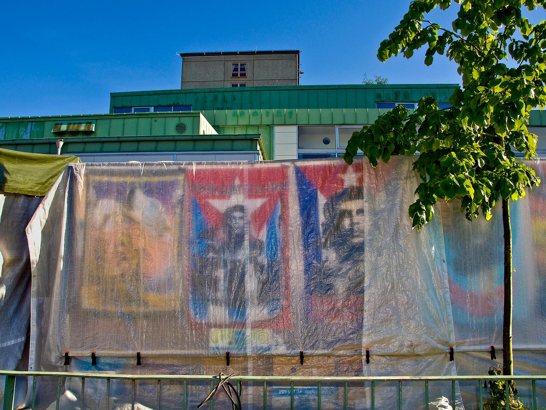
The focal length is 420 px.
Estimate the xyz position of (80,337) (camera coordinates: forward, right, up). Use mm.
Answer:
(4227, -1950, -1337)

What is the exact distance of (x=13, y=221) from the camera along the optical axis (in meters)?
4.51

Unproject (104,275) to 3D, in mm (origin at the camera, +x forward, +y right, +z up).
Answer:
(4317, -1739, -728)

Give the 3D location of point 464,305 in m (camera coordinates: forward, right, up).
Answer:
(4.28, 1.97, -1.03)

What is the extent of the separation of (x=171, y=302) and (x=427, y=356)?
2.64 metres

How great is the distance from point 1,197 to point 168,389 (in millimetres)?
2670

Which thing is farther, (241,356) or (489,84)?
(241,356)

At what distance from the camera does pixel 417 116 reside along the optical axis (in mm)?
4020

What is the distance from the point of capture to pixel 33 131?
444 inches

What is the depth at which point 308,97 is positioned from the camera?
17.3 m

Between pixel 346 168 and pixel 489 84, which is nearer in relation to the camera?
pixel 489 84

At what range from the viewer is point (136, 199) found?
175 inches

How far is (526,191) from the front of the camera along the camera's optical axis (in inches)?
175

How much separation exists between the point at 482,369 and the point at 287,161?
2.89m

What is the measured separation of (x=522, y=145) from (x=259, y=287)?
113 inches

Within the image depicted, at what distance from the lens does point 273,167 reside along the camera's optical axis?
446cm

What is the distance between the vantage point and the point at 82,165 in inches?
178

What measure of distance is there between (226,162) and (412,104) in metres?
14.9

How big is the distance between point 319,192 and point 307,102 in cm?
1357

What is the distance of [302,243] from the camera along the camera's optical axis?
430 cm
